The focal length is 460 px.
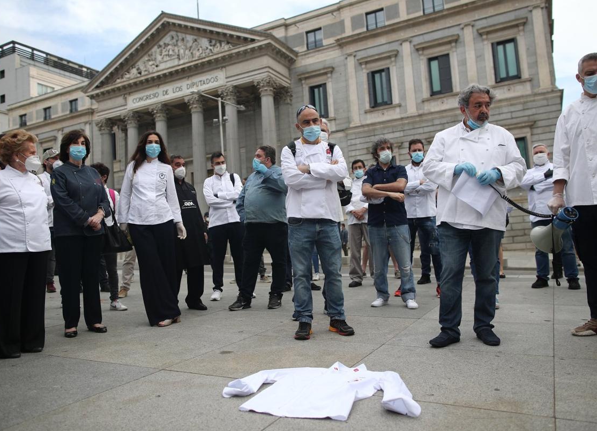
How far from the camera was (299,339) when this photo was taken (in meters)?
4.20

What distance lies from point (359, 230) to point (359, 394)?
6.09 m

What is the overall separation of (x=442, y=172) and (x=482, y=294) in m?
1.11

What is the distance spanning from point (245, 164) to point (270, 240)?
29.1m

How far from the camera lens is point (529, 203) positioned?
26.0 ft

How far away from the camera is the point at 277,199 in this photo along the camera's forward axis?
20.7ft

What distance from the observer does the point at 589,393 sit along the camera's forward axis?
256 cm

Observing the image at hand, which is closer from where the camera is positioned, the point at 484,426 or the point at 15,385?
the point at 484,426

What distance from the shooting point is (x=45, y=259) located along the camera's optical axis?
14.7 ft

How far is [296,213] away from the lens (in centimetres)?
453

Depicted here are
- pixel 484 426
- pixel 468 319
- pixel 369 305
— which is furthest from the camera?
pixel 369 305

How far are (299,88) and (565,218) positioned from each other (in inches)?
1157

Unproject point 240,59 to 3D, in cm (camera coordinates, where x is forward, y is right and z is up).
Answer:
(3151, -392, 1063)

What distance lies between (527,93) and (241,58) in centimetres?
1805

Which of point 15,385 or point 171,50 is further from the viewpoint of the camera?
point 171,50

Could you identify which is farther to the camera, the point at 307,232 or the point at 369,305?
the point at 369,305

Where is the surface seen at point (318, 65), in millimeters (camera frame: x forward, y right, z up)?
(30702, 1341, 10036)

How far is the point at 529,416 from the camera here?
90.3 inches

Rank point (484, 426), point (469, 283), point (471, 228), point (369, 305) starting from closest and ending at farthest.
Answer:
point (484, 426), point (471, 228), point (369, 305), point (469, 283)

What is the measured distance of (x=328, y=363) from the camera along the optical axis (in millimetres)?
3366

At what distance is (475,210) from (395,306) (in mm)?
2363

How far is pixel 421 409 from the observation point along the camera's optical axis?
2446 mm

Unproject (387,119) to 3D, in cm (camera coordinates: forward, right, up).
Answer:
(2805, 541, 585)
